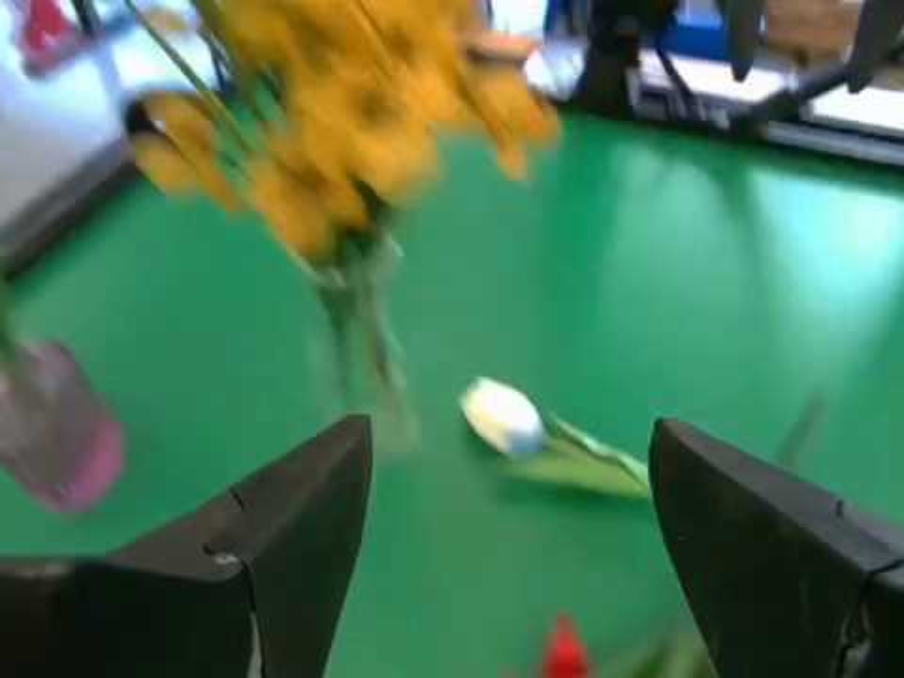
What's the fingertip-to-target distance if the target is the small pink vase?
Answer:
29.4 centimetres
